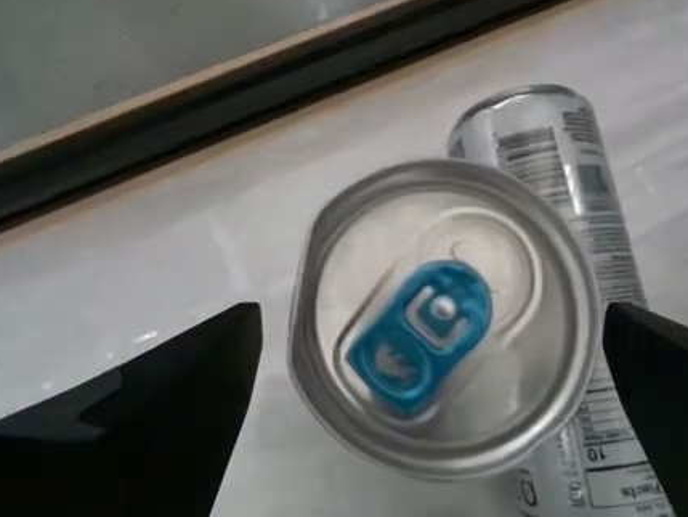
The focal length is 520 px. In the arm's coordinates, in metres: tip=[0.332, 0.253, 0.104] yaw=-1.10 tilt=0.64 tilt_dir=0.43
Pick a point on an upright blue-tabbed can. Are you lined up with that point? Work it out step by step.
Upright blue-tabbed can: at (441, 317)
Going straight down, the gripper lands at: (428, 323)
Error right in the picture ≈ -0.001 m
Error up in the picture ≈ -0.002 m
Picture right, in the arm's axes = (cos(yaw), sin(yaw)) = (cos(-1.10), sin(-1.10)) = (0.454, -0.891)
Picture up, in the arm's axes = (-sin(yaw), cos(yaw)) = (0.891, 0.454)
Move = error right · picture right + error up · picture up = -0.001 · (0.454, -0.891) + (-0.002) · (0.891, 0.454) = (-0.002, 0.000) m
New position = tip + move = (0.332, 0.253) + (-0.002, 0.000) = (0.330, 0.253) m
Distance to move = √((-0.002)² + 0.000²) = 0.002 m
Lined up (within 0.02 m)? 0.002 < 0.02, so yes
